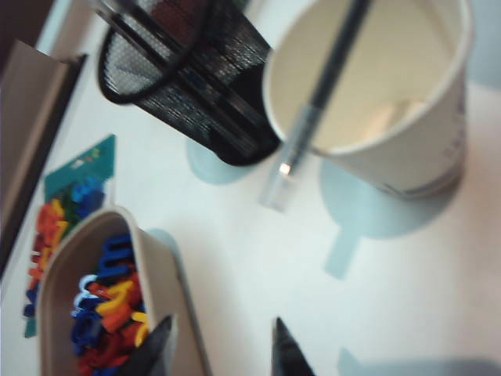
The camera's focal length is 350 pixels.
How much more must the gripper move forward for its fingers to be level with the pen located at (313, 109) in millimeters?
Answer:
50 mm
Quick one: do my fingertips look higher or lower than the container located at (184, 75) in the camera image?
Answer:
lower
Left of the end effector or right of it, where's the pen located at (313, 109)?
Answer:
right
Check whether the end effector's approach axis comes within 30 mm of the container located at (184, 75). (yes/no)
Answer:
no
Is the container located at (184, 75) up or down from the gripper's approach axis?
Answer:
up
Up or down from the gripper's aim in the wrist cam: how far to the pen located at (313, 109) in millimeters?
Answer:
up: 46 mm
